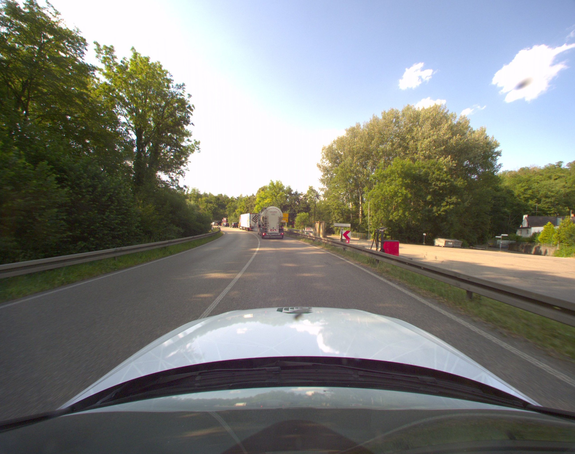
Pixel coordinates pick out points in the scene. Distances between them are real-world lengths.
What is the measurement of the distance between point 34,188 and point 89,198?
224cm

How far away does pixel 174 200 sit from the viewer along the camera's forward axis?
1902 centimetres

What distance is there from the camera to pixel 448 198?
120 feet

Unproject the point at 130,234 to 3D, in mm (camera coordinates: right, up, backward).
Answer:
(-8361, -474, -11169)

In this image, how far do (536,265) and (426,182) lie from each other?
3162cm

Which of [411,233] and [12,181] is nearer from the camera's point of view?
[12,181]

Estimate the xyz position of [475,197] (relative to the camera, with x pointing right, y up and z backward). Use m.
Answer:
(39.88, 6.08, -46.76)

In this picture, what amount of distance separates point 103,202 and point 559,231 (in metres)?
60.8

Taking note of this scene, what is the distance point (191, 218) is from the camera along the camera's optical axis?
19.6 meters

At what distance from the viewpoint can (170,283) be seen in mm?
5852

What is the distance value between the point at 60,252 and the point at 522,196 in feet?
381

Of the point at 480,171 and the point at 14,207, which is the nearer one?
the point at 14,207

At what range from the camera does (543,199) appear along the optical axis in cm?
7629

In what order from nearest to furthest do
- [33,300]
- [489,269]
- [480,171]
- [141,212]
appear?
[33,300] → [489,269] → [141,212] → [480,171]

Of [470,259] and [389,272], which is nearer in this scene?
[389,272]

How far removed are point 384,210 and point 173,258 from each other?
33672 millimetres

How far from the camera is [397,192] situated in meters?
35.1

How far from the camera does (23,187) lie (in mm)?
6787

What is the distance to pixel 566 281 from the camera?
9.56m

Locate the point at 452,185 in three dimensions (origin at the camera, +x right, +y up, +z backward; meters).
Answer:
(27.50, 6.84, -36.70)

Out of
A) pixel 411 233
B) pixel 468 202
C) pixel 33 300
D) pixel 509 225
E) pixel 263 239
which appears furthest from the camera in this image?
pixel 509 225

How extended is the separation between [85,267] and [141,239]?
767 cm

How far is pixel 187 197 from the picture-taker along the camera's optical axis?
24046 mm
